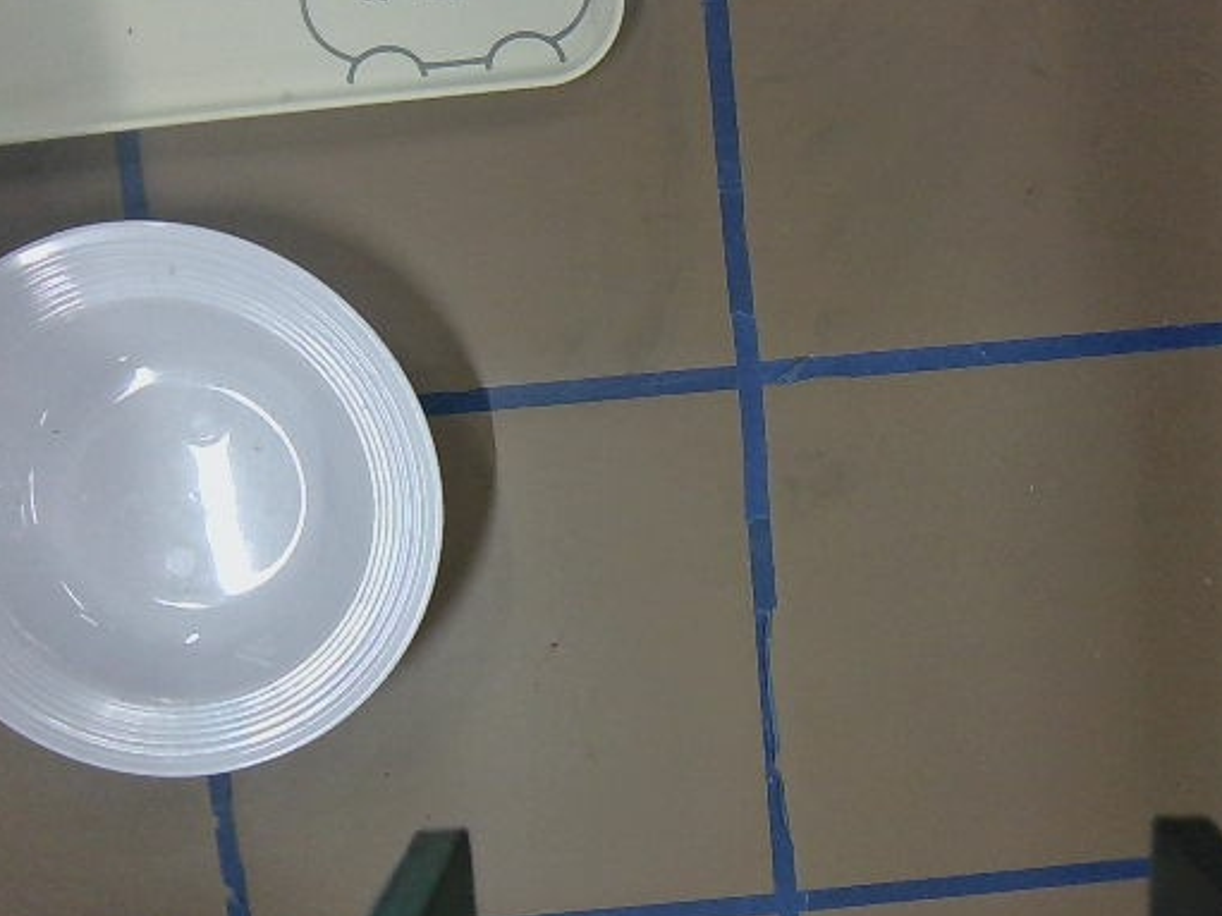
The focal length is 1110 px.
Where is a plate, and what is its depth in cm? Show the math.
Position in the image: (199, 541)
Opposite edges: (197, 228), (197, 773)
Apparent span = 773 - 228 = 545 px
Actual span ≈ 22.3 cm
Depth = focal length × actual span / apparent span = 1110 × 22.3 / 545 = 45.4 cm
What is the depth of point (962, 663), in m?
0.492
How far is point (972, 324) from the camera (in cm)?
47.1
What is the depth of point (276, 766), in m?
0.487
